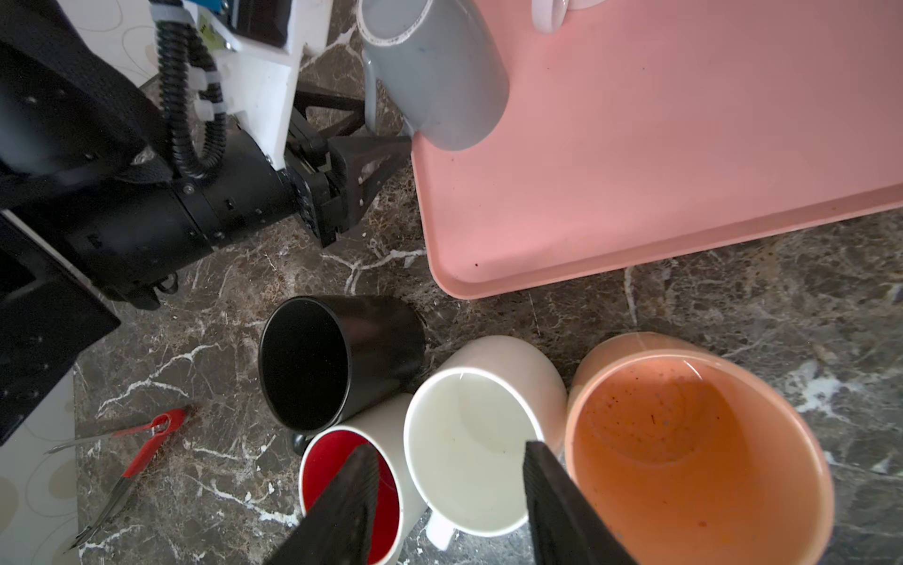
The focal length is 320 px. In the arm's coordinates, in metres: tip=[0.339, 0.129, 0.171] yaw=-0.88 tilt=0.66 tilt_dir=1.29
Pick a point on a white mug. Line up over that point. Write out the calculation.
White mug: at (515, 377)
Spot straight below the gripper: (504, 394)
Offset right in the picture ≈ 0.004 m
Offset up in the picture ≈ 0.006 m
Picture right, in the arm's axes = (cos(yaw), sin(yaw)) = (cos(-0.88), sin(-0.88)) = (0.637, -0.771)
Picture up, in the arm's axes = (-sin(yaw), cos(yaw)) = (0.771, 0.637)
Move = offset right · picture right + offset up · picture up = 0.004 · (0.637, -0.771) + 0.006 · (0.771, 0.637) = (0.007, 0.001) m
Target = tip + move = (0.339, 0.129) + (0.007, 0.001) = (0.346, 0.130) m
Distance to move = √(0.007² + 0.001²) = 0.007 m
Lined up to begin with (within 0.02 m)? 0.007 < 0.02, so yes
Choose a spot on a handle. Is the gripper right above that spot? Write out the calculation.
Handle: at (440, 528)
Spot straight below the gripper: (504, 394)
Offset right in the picture ≈ -0.042 m
Offset up in the picture ≈ -0.079 m
Picture right, in the arm's axes = (cos(yaw), sin(yaw)) = (cos(-0.88), sin(-0.88)) = (0.637, -0.771)
Picture up, in the arm's axes = (-sin(yaw), cos(yaw)) = (0.771, 0.637)
Move = offset right · picture right + offset up · picture up = -0.042 · (0.637, -0.771) + (-0.079) · (0.771, 0.637) = (-0.088, -0.018) m
Target = tip + move = (0.339, 0.129) + (-0.088, -0.018) = (0.251, 0.111) m
Distance to move = √((-0.088)² + (-0.018)²) = 0.090 m
Lined up (within 0.02 m)? 0.090 ≥ 0.02, so no
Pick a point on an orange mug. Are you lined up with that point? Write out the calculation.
Orange mug: at (697, 465)
Spot straight below the gripper: (504, 394)
Offset right in the picture ≈ 0.096 m
Offset up in the picture ≈ -0.046 m
Picture right, in the arm's axes = (cos(yaw), sin(yaw)) = (cos(-0.88), sin(-0.88)) = (0.637, -0.771)
Picture up, in the arm's axes = (-sin(yaw), cos(yaw)) = (0.771, 0.637)
Move = offset right · picture right + offset up · picture up = 0.096 · (0.637, -0.771) + (-0.046) · (0.771, 0.637) = (0.026, -0.103) m
Target = tip + move = (0.339, 0.129) + (0.026, -0.103) = (0.365, 0.026) m
Distance to move = √(0.026² + (-0.103)²) = 0.106 m
Lined up (within 0.02 m)? 0.106 ≥ 0.02, so no
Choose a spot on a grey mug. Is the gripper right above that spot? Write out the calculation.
Grey mug: at (431, 52)
Spot straight below the gripper: (504, 394)
Offset right in the picture ≈ -0.042 m
Offset up in the picture ≈ 0.184 m
Picture right, in the arm's axes = (cos(yaw), sin(yaw)) = (cos(-0.88), sin(-0.88)) = (0.637, -0.771)
Picture up, in the arm's axes = (-sin(yaw), cos(yaw)) = (0.771, 0.637)
Move = offset right · picture right + offset up · picture up = -0.042 · (0.637, -0.771) + 0.184 · (0.771, 0.637) = (0.115, 0.150) m
Target = tip + move = (0.339, 0.129) + (0.115, 0.150) = (0.454, 0.279) m
Distance to move = √(0.115² + 0.150²) = 0.189 m
Lined up (within 0.02 m)? 0.189 ≥ 0.02, so no
